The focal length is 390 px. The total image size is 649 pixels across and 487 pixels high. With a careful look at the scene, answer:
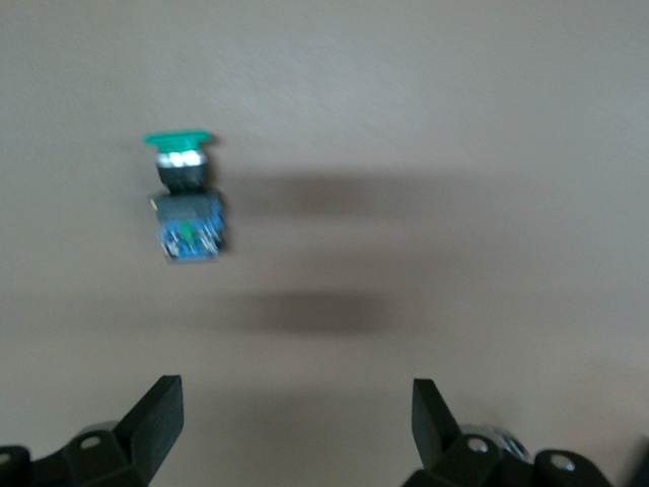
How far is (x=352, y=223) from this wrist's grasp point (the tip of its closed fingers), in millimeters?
135

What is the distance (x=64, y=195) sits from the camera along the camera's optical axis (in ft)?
0.867

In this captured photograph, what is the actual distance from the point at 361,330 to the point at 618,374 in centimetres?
20.9

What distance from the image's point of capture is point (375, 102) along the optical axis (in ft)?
0.831

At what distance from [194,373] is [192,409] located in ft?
0.106

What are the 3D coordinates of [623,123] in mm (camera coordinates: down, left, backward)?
(-81, -197, -259)

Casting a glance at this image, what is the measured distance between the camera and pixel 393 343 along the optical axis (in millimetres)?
297

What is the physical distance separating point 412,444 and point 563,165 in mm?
243

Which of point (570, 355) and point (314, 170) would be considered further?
point (570, 355)

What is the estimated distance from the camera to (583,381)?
30.9 cm

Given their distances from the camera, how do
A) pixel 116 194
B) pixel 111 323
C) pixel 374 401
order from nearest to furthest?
pixel 116 194, pixel 111 323, pixel 374 401

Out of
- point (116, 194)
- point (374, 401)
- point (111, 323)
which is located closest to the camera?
point (116, 194)

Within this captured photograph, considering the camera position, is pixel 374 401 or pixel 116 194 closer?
pixel 116 194

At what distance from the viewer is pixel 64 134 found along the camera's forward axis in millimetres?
254

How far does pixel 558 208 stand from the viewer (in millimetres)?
273

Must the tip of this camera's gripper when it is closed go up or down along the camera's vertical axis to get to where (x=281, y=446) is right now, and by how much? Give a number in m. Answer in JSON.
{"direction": "down", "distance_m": 0.105}

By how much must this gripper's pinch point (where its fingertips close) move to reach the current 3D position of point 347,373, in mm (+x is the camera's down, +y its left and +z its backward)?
(40, -26, -139)

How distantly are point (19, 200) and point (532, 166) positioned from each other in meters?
0.350

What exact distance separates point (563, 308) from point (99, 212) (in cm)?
34.2

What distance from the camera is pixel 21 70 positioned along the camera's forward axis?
244mm

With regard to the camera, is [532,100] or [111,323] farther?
[111,323]

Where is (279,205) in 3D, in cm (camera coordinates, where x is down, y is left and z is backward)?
(-2.7, 3.3, -26.9)

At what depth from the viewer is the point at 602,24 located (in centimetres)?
24.4

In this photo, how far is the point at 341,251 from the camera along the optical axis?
27.8 centimetres

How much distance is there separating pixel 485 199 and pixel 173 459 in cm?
31.8

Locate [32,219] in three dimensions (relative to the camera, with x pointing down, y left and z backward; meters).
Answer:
(-0.018, 0.203, -0.268)

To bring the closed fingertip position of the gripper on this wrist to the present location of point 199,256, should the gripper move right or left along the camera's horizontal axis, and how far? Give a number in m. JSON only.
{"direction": "left", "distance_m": 0.070}
